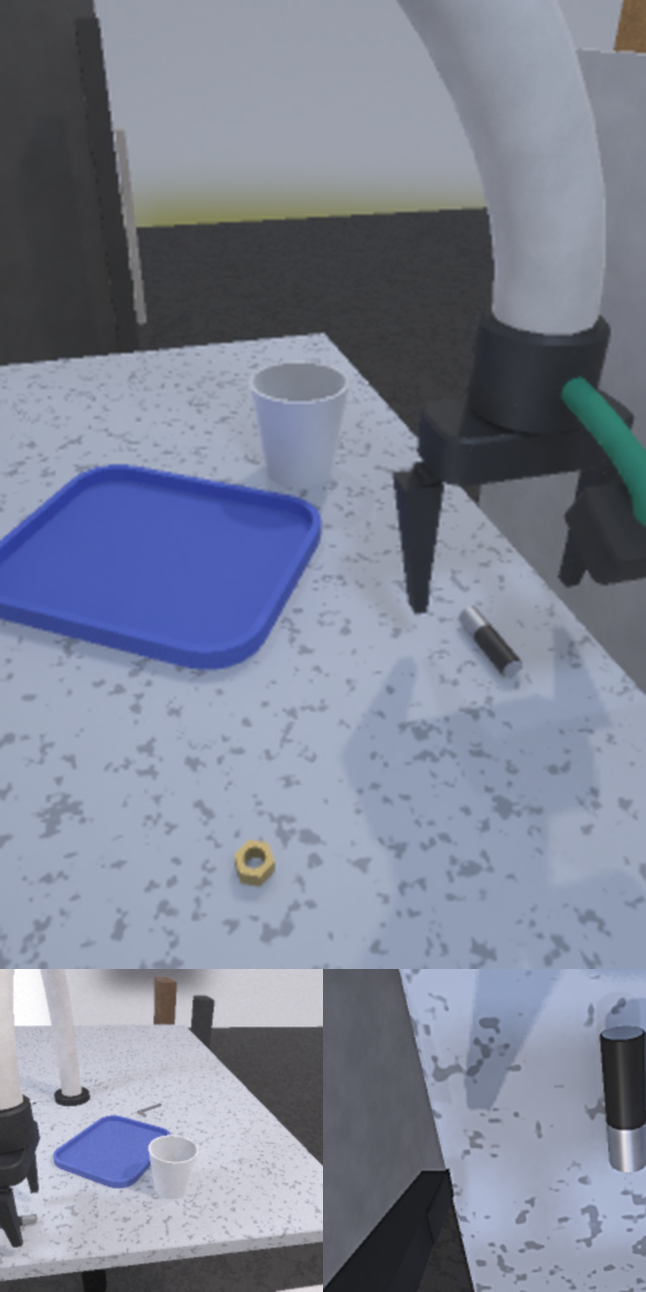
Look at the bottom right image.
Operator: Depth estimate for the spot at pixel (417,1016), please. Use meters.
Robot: 0.128 meters
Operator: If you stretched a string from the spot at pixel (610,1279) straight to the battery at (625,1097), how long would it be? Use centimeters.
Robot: 10.7 centimeters
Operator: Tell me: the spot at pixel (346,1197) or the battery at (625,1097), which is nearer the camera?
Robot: The battery at (625,1097)
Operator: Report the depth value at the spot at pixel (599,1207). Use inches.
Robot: 6.3 inches
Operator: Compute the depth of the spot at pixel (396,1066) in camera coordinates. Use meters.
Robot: 0.717 meters
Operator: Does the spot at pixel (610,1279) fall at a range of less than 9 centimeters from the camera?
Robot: No
